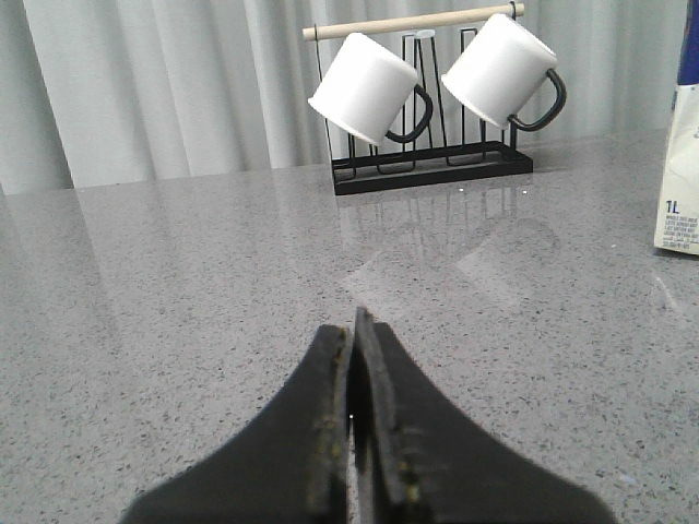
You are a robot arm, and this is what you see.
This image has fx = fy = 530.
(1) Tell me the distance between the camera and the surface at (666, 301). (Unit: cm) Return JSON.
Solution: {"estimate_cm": 31.5}
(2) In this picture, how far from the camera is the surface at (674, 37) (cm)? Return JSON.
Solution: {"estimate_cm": 74.4}
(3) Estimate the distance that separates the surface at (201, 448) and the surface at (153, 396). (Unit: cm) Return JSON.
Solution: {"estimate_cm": 5.6}
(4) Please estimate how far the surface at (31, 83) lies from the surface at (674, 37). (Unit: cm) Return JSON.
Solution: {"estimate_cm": 89.9}
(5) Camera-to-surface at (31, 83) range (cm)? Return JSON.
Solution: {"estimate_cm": 76.0}
